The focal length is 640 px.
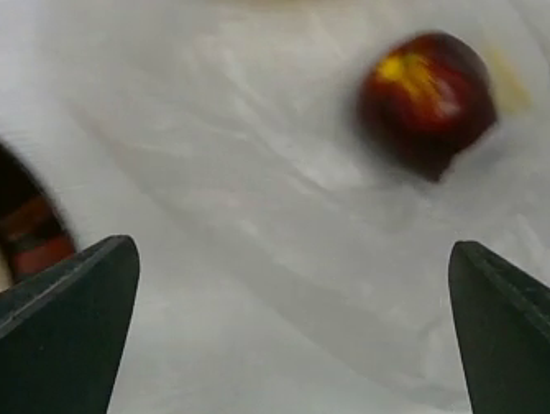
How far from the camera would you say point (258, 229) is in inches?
13.81

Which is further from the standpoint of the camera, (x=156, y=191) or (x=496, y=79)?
(x=496, y=79)

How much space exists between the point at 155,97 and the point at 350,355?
0.577 ft

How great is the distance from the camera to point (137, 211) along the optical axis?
0.333 m

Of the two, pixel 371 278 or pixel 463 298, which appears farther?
pixel 371 278

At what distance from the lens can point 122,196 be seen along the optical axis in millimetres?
332

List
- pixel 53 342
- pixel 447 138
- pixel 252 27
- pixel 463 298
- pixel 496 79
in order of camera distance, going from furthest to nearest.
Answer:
pixel 496 79 > pixel 252 27 > pixel 447 138 > pixel 463 298 > pixel 53 342

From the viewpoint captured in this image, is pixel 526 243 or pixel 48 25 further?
pixel 526 243

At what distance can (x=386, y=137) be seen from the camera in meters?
0.330

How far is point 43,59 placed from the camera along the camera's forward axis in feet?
1.078

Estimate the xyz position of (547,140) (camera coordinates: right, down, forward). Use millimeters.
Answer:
(184, -45, 419)

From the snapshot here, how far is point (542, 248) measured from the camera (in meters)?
0.404

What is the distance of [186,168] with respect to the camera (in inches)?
13.50

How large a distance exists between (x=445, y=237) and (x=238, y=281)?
130mm

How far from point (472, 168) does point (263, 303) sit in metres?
0.158

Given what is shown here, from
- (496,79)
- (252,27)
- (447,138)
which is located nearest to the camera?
(447,138)

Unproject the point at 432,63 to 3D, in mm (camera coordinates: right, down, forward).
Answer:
(80, -73, 319)

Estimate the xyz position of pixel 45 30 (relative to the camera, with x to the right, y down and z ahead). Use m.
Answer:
(-0.117, -0.090, 0.330)

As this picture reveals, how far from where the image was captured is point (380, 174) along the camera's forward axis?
0.376 metres

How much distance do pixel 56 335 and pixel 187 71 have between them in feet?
0.849

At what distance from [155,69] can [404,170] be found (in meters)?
0.155

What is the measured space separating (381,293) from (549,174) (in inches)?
5.81

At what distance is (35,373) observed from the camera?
10.2 centimetres
